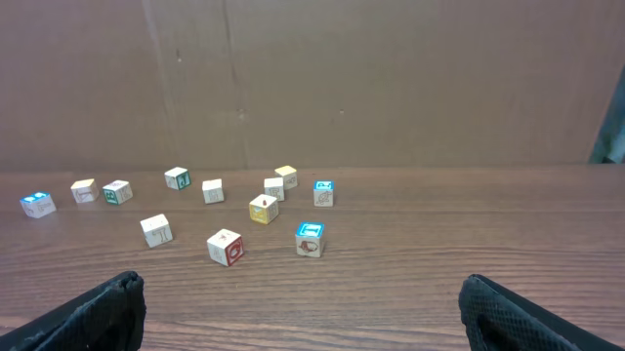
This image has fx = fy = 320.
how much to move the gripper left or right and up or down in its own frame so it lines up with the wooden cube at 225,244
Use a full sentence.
In the gripper's own frame, pointing the fingers straight at the wooden cube at 225,244 calls for a shift of 0.102 m to the left and 0.161 m down.
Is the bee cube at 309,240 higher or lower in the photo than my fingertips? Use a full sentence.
The bee cube at 309,240 is higher in the photo.
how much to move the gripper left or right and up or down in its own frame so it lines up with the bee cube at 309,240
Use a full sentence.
To center the bee cube at 309,240 on the tool axis, the gripper moves 0.002 m to the left and 0.161 m down.
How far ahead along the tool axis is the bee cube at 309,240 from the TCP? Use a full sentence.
The gripper's remaining advance to be level with the bee cube at 309,240 is 0.245 m.
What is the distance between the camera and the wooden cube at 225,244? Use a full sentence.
The estimated depth of the wooden cube at 225,244 from the camera is 0.377 m.
